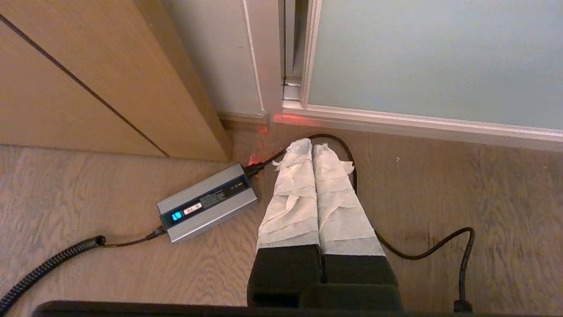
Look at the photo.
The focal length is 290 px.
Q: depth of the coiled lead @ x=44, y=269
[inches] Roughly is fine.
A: 27 inches
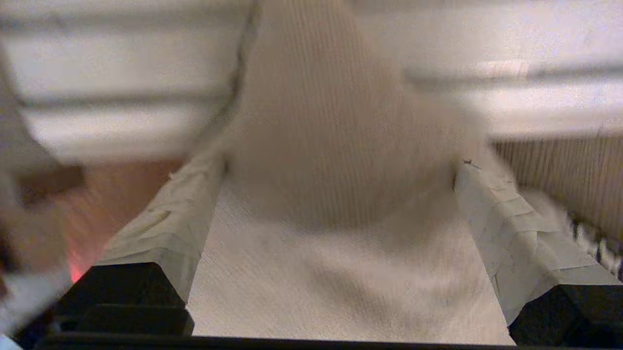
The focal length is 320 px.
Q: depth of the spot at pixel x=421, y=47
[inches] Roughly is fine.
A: 8 inches
